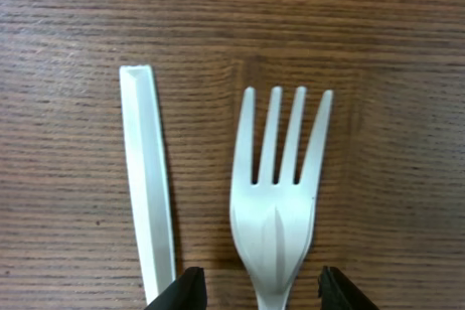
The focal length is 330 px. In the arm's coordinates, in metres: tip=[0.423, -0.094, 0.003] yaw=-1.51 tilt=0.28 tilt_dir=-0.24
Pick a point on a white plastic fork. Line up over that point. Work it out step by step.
White plastic fork: pixel (271, 206)
Where the gripper would land: (260, 265)
Offset right in the picture ~ 0.003 m
Offset up in the picture ~ 0.020 m
Picture right, in the arm's axes = (cos(yaw), sin(yaw)) = (cos(-1.51), sin(-1.51)) = (0.061, -0.998)
Picture up, in the arm's axes = (-sin(yaw), cos(yaw)) = (0.998, 0.061)
Move = offset right * picture right + offset up * picture up = 0.003 * (0.061, -0.998) + 0.020 * (0.998, 0.061) = (0.020, -0.002) m
Goal = tip + move = (0.423, -0.094) + (0.020, -0.002) = (0.443, -0.096) m
Distance to move = sqrt(0.020**2 + (-0.002)**2) = 0.02010 m
Already lined up (within 0.02 m)? 0.02010 >= 0.02, so no
